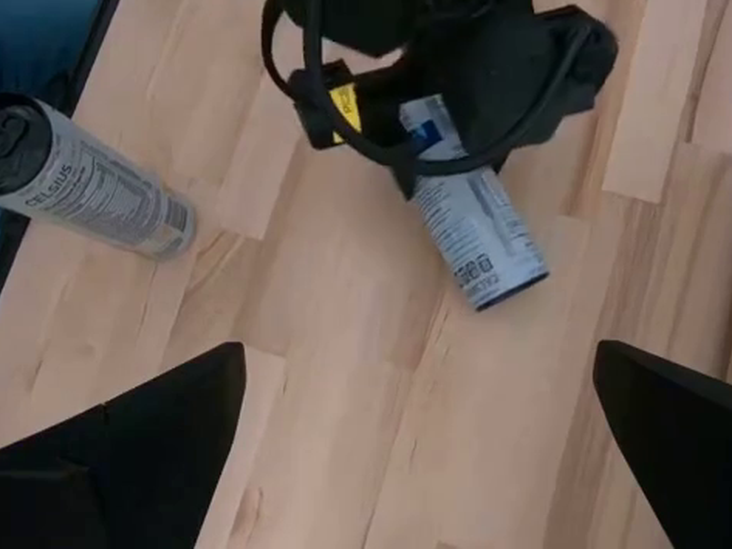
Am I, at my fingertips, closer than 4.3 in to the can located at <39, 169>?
No

